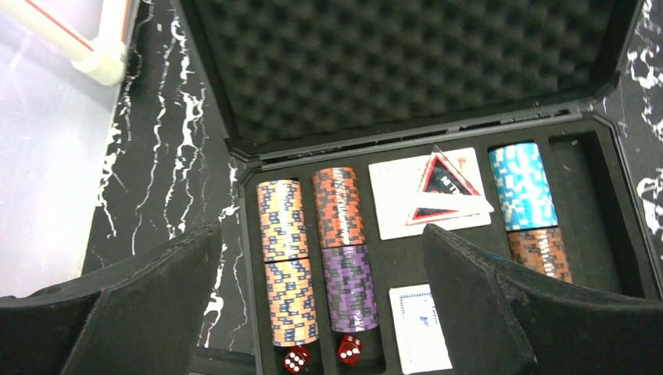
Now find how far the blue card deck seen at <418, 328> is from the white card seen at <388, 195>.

10.9 centimetres

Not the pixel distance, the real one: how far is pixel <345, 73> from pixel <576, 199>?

23.2 centimetres

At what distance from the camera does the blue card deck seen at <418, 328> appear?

26.7 centimetres

